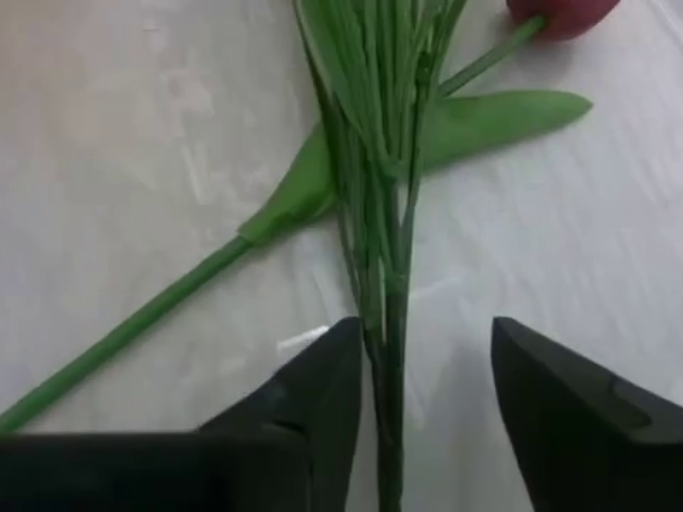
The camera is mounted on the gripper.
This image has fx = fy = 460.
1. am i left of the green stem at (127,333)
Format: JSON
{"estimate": false}
